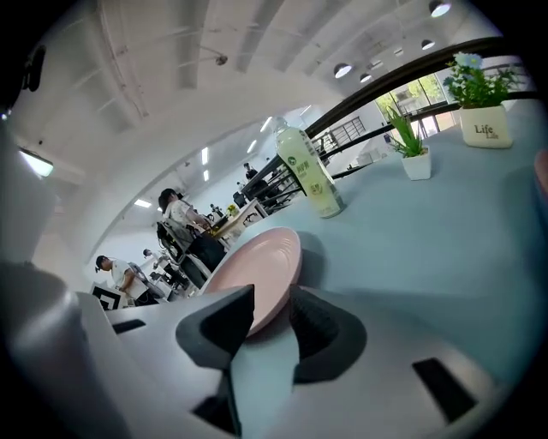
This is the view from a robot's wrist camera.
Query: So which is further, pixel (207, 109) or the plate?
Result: pixel (207, 109)
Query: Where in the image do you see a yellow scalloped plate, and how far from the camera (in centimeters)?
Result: I can't spot any yellow scalloped plate.
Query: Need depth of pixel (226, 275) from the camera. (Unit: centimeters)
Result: 29.5 cm
